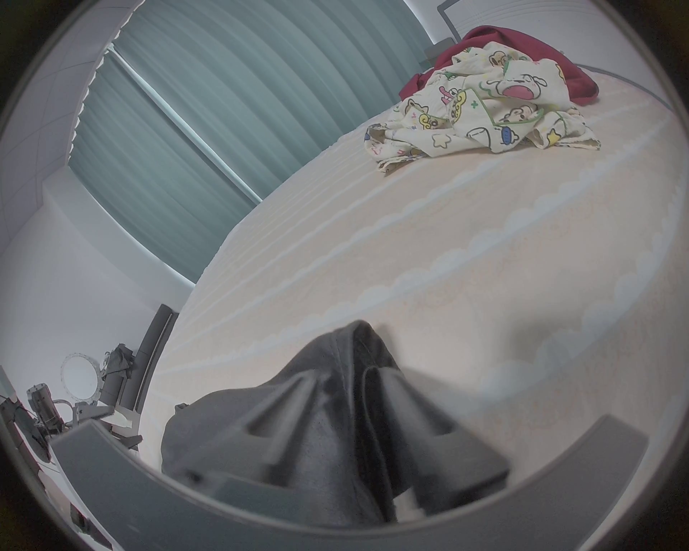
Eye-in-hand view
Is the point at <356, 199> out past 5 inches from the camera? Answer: Yes
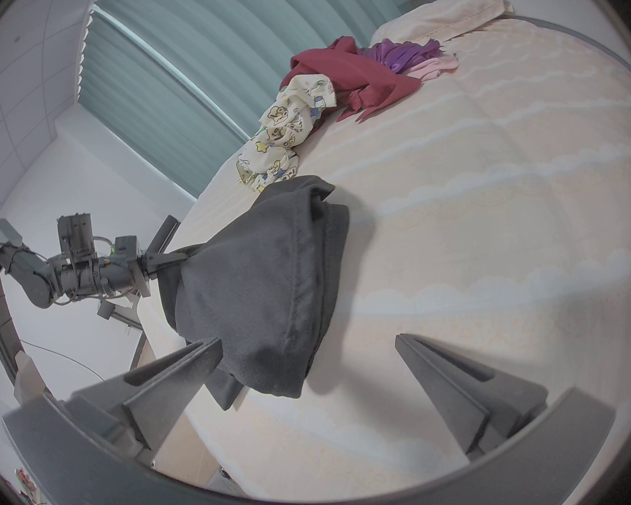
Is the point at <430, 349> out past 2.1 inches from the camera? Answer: Yes
